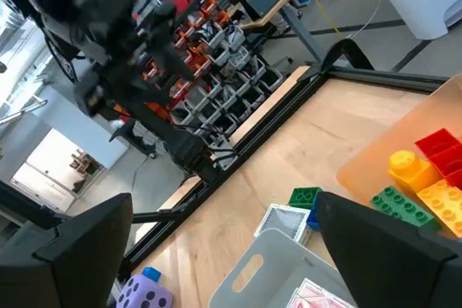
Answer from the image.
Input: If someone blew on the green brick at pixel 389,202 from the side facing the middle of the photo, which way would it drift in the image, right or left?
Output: right
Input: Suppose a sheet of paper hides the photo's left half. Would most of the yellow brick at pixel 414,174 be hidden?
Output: no
